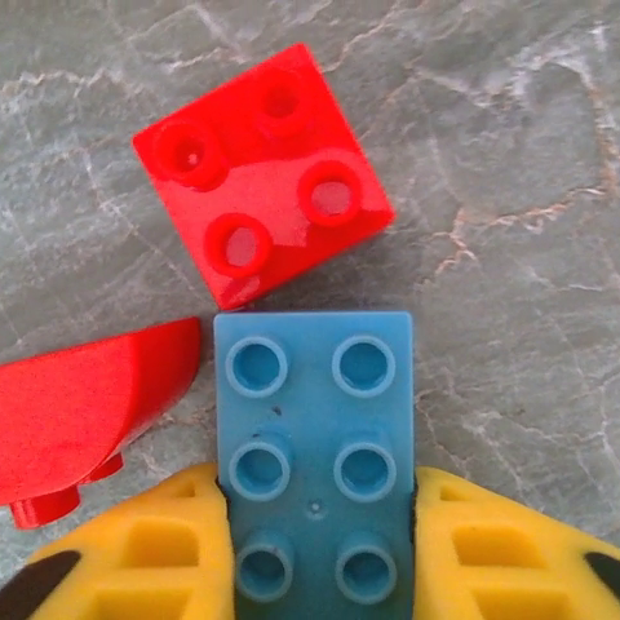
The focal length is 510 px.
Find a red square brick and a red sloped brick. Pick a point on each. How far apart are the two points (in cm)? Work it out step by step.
Red square brick: at (262, 175), depth ≈ 7.8 cm
Red sloped brick: at (40, 433), depth ≈ 7.1 cm
Offset across the image ≈ 4.9 cm
Depth offset = 7.8 - 7.1 = 0.7 cm
Distance = sqrt(offset across the image^2 + depth offset^2) = sqrt(4.9^2 + 0.7^2) = 4.9 cm
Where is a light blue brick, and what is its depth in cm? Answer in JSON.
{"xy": [319, 439], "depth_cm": 7.9}
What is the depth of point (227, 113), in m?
0.078
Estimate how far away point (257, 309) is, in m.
0.100
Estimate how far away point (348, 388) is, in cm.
7.6
